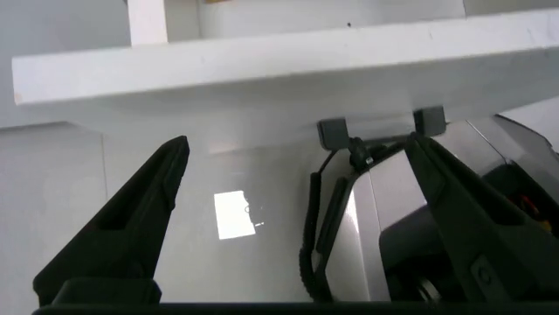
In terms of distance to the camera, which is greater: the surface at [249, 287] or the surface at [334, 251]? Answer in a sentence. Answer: Of the surface at [249, 287] and the surface at [334, 251], the more distant from the viewpoint is the surface at [249, 287].
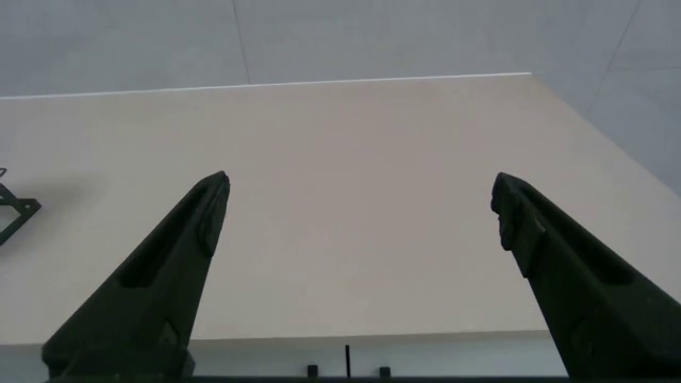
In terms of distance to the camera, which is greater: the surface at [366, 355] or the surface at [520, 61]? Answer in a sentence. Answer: Of the surface at [366, 355] and the surface at [520, 61], the more distant from the viewpoint is the surface at [520, 61].
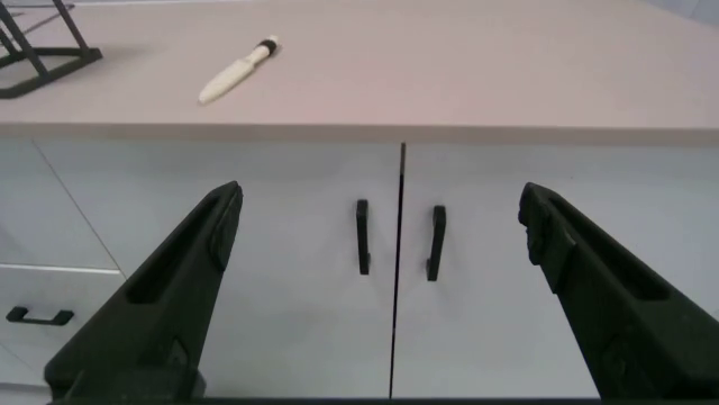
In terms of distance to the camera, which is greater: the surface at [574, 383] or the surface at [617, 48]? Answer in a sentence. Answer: Of the surface at [574, 383] and the surface at [617, 48], the more distant from the viewpoint is the surface at [574, 383].
